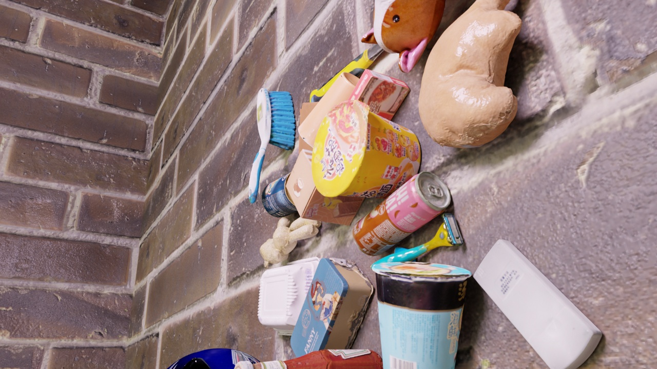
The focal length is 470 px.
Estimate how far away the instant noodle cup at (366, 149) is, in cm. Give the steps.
Opposite edges: (312, 151), (421, 151)
True span across the line of sight ≈ 15.6 cm
Span in the image = 421 - 312 = 109 px
Depth = focal length × true span / span in the image = 470 × 15.6 / 109 = 67.3 cm
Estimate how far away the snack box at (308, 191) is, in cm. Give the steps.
Opposite edges: (291, 170), (350, 223)
True span across the line of sight ≈ 13.1 cm
Span in the image = √((350 - 291)² + (223 - 170)²) = 79 px
Depth = focal length × true span / span in the image = 470 × 13.1 / 79 = 77.9 cm
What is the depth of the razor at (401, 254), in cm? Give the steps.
Opposite edges: (372, 265), (462, 235)
True span across the line of sight ≈ 12.0 cm
Span in the image = √((462 - 372)² + (265 - 235)²) = 95 px
Depth = focal length × true span / span in the image = 470 × 12.0 / 95 = 59.4 cm
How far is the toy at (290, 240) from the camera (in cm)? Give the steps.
Opposite edges: (265, 267), (319, 221)
True span across the line of sight ≈ 13.5 cm
Span in the image = √((319 - 265)² + (267 - 221)²) = 71 px
Depth = focal length × true span / span in the image = 470 × 13.5 / 71 = 89.4 cm
